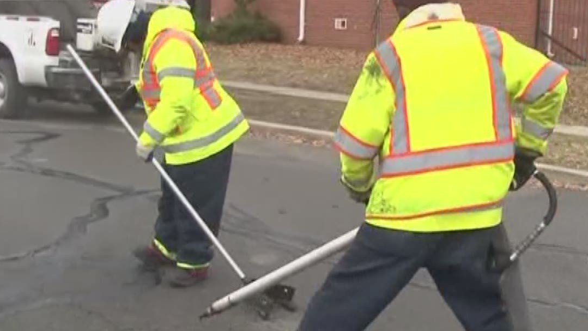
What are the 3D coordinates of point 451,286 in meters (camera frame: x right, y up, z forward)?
(0.62, -0.47, 3.70)

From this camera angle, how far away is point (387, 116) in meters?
3.49

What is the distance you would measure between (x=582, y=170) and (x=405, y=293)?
5086mm

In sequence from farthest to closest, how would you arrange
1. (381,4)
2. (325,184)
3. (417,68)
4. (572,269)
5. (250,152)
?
(381,4) → (250,152) → (325,184) → (572,269) → (417,68)

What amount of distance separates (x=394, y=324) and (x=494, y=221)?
5.75 ft

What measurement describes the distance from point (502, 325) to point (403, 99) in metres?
0.99

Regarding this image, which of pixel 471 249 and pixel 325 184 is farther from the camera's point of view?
pixel 325 184

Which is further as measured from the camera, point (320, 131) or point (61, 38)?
point (320, 131)

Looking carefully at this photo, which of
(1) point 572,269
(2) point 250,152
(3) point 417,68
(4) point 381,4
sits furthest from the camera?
(4) point 381,4

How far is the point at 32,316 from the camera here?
17.3ft

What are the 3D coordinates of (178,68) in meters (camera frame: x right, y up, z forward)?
(-0.65, 0.54, 5.43)

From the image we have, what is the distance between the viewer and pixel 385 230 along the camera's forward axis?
3.56 meters

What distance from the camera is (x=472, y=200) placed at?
3.48m

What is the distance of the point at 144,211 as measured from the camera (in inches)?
314

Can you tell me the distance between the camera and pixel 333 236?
730cm

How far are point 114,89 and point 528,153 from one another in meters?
10.1

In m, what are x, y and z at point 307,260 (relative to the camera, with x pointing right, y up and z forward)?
(0.06, -0.42, 4.21)

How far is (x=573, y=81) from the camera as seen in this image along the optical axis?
59.7ft

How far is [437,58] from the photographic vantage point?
3.42 meters

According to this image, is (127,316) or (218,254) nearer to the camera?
(127,316)

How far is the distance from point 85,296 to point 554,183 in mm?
5766

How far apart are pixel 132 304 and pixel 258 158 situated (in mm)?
5622

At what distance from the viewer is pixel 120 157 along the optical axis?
10694 mm
